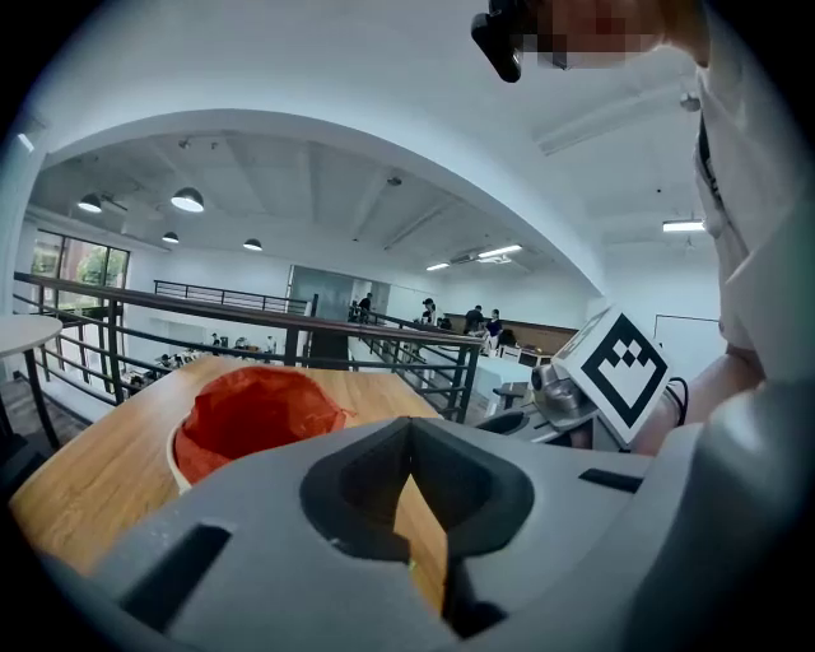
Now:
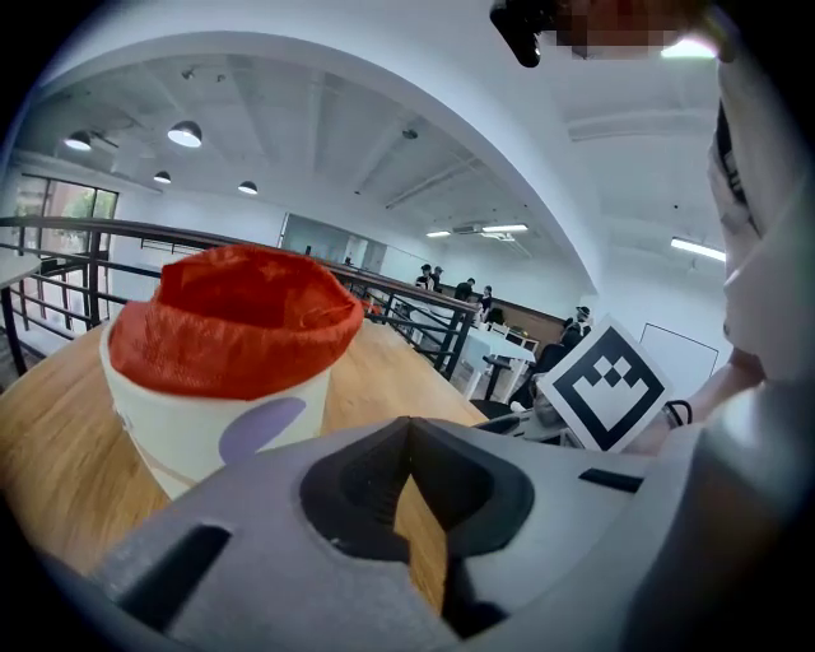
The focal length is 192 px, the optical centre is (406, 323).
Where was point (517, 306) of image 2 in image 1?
[526, 324]
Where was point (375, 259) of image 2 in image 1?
[380, 298]
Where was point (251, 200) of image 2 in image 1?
[257, 255]
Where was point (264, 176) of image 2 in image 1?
[266, 232]
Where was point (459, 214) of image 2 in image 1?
[454, 245]
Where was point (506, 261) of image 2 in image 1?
[507, 281]
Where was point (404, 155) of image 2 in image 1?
[393, 199]
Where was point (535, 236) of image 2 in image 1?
[530, 253]
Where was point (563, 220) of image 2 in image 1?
[552, 236]
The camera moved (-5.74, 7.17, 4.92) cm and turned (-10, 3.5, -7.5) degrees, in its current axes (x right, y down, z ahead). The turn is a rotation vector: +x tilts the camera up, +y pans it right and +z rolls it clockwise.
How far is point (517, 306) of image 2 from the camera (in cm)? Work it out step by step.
Match in image 1: (526, 324)
Lens distortion: too large to triangulate
Estimated depth: about 486.0 cm
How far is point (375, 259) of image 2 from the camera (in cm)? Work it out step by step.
Match in image 1: (380, 298)
Lens distortion: small
Corrected for the turn = (380, 298) rotated by (10, -3.5, 7.5) degrees = (373, 258)
Disparity in x = 373 - 375 = -2 px, too small to triangulate
Estimated depth: about 625.1 cm
